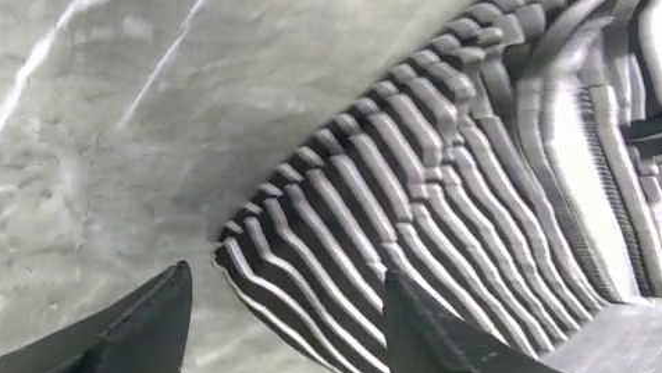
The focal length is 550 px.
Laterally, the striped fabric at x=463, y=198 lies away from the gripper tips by seven centimetres right.
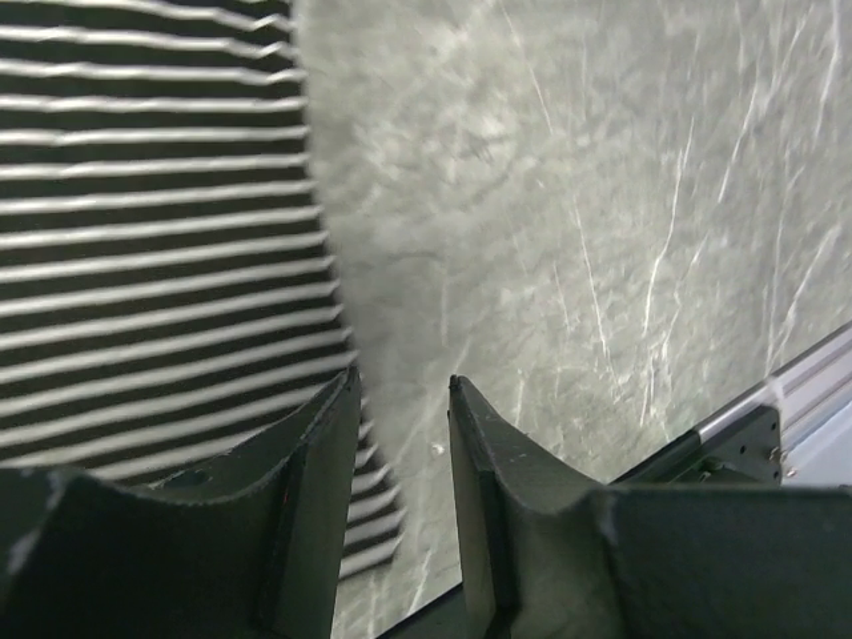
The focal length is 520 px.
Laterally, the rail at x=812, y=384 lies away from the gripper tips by thirty-two centimetres right.
